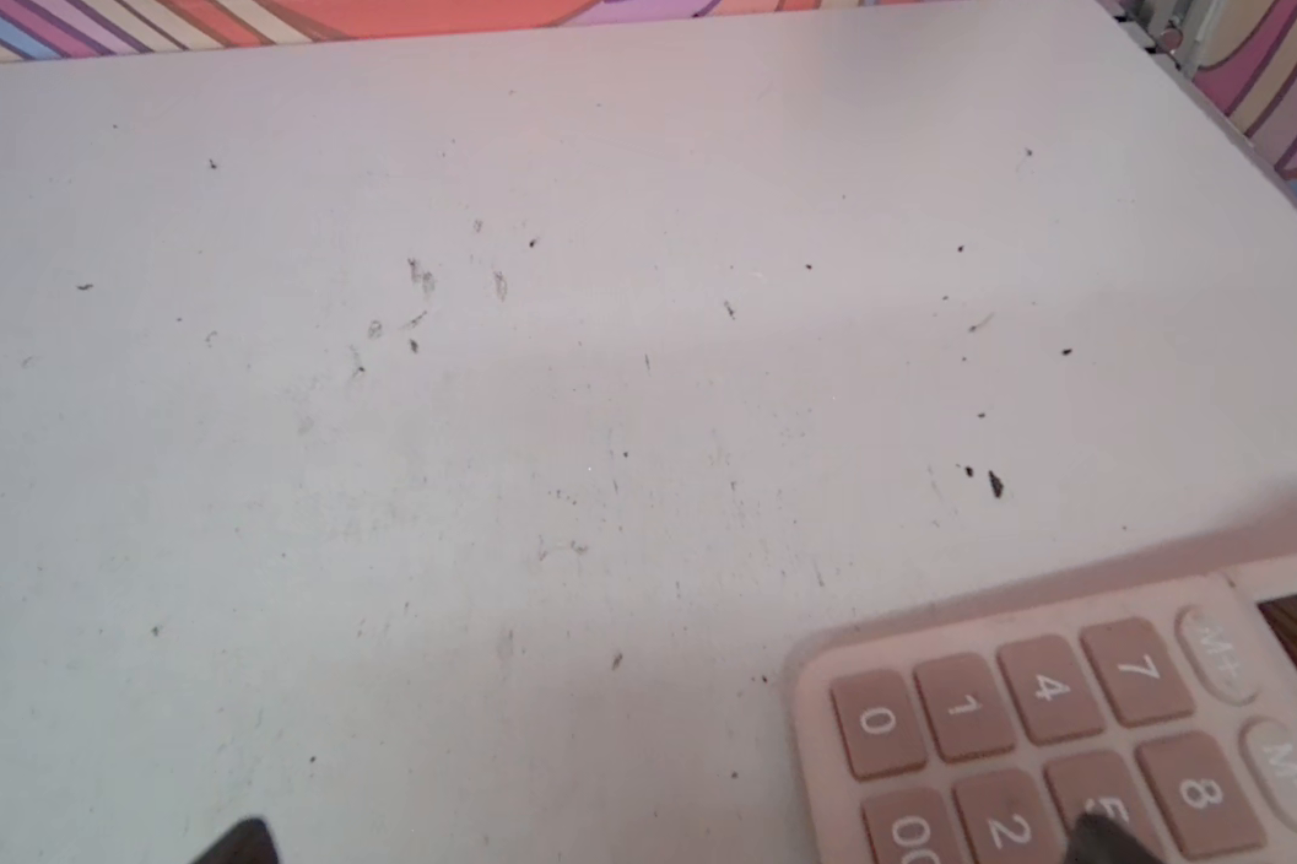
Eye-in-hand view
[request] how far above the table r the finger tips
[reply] I'd estimate 7.7 cm.
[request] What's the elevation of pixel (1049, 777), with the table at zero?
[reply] Its height is 1.9 cm.
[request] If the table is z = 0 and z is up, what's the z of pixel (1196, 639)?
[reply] Its height is 2.3 cm.
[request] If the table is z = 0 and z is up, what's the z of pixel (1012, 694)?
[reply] Its height is 1.8 cm.
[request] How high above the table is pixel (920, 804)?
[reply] It's 1.5 cm up.
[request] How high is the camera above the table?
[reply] It's 18.2 cm up.
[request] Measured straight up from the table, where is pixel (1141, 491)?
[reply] Its height is 0.0 cm.
